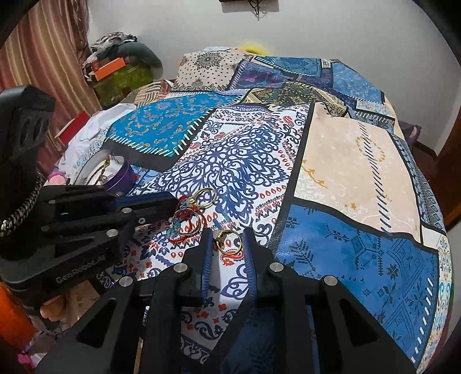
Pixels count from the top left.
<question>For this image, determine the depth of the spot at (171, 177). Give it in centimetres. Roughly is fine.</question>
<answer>16 cm, roughly.</answer>
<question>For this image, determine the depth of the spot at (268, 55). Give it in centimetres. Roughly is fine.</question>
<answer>104 cm, roughly.</answer>
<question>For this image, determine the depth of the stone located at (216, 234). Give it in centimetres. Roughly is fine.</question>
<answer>12 cm, roughly.</answer>
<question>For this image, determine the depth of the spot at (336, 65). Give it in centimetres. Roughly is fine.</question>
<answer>46 cm, roughly.</answer>
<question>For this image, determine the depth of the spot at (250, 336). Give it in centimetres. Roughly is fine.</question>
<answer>6 cm, roughly.</answer>
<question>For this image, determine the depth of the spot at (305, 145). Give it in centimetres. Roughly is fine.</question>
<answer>17 cm, roughly.</answer>
